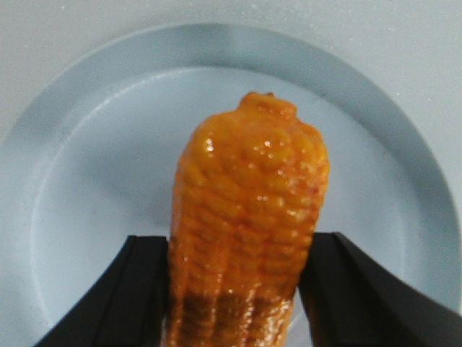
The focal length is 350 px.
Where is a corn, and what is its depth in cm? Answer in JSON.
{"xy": [250, 186], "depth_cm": 8.9}
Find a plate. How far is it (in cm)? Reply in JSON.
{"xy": [89, 155], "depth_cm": 14.5}
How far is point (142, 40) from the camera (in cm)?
13.7
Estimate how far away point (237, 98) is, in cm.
14.0
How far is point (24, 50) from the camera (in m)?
0.146
